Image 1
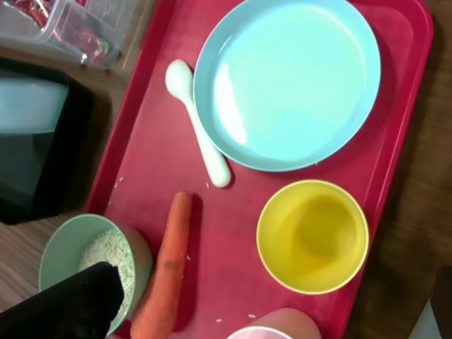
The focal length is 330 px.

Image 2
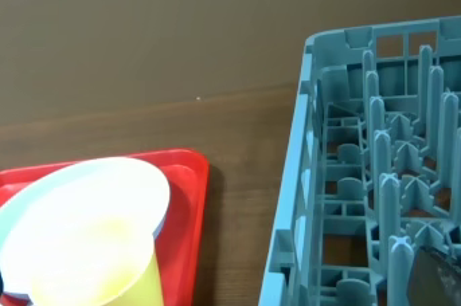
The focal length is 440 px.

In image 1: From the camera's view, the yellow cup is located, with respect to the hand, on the right.
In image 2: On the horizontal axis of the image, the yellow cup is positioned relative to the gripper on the left.
